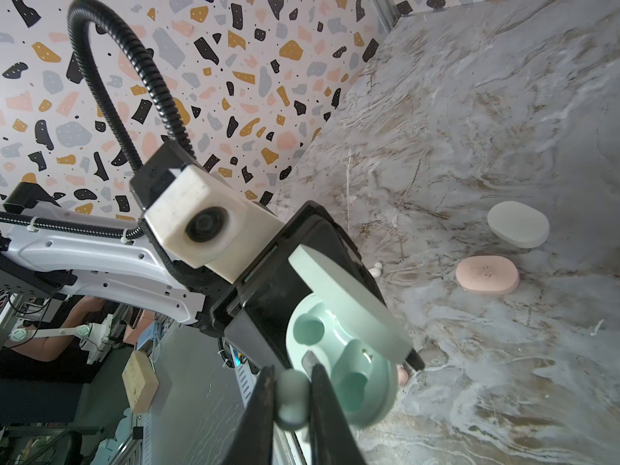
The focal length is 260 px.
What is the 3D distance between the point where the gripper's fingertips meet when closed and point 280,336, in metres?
0.05

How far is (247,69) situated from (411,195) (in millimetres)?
495

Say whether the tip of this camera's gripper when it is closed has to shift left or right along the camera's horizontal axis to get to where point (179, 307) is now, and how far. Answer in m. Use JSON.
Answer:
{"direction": "left", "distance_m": 0.220}

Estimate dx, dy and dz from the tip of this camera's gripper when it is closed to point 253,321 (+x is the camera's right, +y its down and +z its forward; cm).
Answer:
(-2.4, -0.4, 4.8)

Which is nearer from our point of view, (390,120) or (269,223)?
(269,223)

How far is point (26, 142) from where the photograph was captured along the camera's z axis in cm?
49.8

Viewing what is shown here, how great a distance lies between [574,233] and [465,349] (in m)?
0.17

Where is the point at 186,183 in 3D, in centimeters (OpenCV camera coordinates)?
(-5.1, -1.9, 10.3)

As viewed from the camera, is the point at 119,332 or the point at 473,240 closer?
the point at 473,240

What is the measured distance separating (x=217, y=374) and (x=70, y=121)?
1.985 feet

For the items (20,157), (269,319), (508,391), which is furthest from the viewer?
(20,157)

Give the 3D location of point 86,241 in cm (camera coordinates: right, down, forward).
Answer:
(-26.8, 1.1, 29.3)

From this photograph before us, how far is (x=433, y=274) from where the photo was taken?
1.245 ft

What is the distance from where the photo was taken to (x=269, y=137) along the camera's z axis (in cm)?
73.5

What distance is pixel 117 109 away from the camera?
549 millimetres

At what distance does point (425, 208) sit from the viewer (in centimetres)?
42.6

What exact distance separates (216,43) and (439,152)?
1.752 feet

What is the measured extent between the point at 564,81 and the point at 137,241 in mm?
591

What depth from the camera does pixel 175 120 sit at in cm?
13.4

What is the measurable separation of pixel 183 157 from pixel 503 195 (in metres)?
0.40

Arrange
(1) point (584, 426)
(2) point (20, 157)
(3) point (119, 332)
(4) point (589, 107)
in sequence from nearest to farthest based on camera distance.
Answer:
1. (1) point (584, 426)
2. (4) point (589, 107)
3. (2) point (20, 157)
4. (3) point (119, 332)

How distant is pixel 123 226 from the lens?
0.31 meters

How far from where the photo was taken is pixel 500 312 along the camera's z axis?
1.034ft

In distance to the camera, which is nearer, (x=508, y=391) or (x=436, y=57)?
(x=508, y=391)

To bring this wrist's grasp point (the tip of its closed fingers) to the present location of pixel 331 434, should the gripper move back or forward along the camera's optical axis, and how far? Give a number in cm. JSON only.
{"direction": "back", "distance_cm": 3.1}

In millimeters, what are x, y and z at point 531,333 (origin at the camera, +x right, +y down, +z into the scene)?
(233, 100, 292)

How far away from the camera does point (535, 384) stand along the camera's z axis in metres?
0.28
